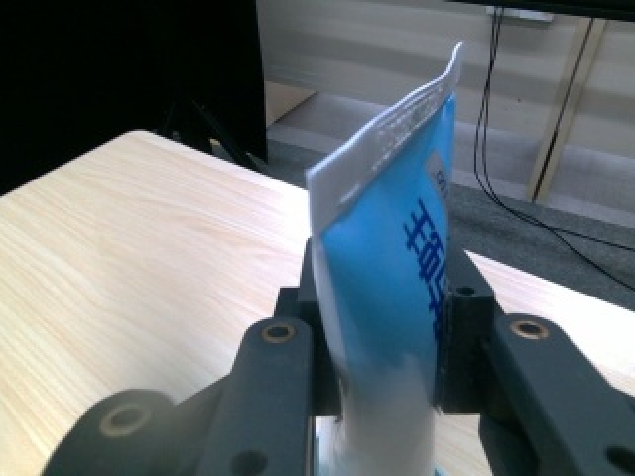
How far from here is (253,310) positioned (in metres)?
0.38

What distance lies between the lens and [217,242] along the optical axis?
0.46m

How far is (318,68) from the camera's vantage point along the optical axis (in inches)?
62.46

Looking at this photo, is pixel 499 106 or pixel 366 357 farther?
pixel 499 106

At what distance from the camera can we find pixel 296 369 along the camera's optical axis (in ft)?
0.21

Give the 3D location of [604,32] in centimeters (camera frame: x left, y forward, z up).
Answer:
(-72.9, 105.2, 52.2)

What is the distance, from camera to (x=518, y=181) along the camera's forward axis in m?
1.46

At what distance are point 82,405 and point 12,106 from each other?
1.02 metres

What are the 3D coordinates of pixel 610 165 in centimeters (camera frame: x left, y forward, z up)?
(-105.6, 149.5, 26.2)

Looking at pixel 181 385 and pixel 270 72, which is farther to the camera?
pixel 270 72

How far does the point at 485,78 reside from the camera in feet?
4.19

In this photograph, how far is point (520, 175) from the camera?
1.44 metres

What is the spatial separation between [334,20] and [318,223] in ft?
5.07

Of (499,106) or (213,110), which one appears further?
(213,110)

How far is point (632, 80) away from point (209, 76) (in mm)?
1228

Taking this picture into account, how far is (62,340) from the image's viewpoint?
0.38 meters

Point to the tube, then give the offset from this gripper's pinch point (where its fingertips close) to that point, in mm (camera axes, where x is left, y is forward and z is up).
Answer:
[395, 268], offset (2, -43, 1)
